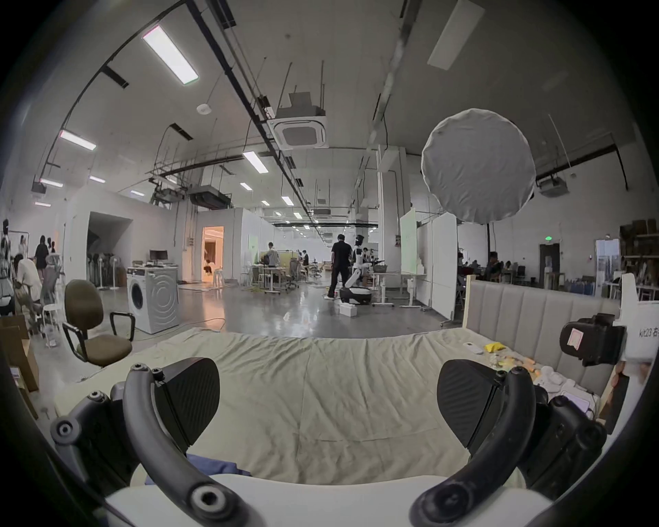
### Say which is nearer to the lens: point (448, 245) or point (188, 181).
Point (448, 245)

### Estimate depth: point (293, 187). Measure in feet. No need to be exact.
Approx. 22 feet

### what depth is point (244, 285) at
Measure in feet. No need to be exact.
Approx. 22 feet

### How far is point (446, 251) from where the picture was taken, in feet? No need to be exact.
Approx. 9 feet

### Ranking point (412, 400) and point (190, 288) by distance from the camera, which comes out farther?
Point (190, 288)

### Please compute the straight-line distance between point (244, 285) and point (412, 400). Measure in feet. No need to be exact.
Approx. 23 feet

